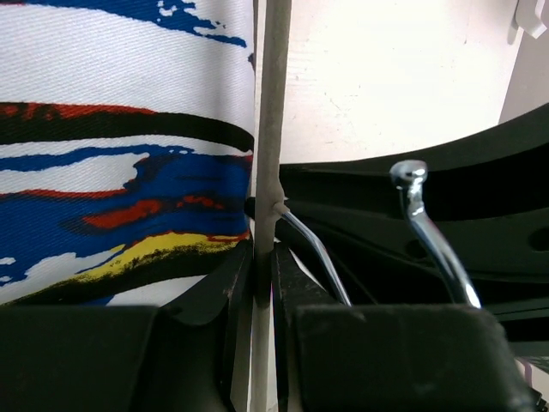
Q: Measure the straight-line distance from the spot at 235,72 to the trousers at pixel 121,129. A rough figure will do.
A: About 5 cm apart.
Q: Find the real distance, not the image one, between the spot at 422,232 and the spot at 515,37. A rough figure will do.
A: Approximately 47 cm.
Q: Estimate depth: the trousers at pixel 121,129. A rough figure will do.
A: 11 cm.
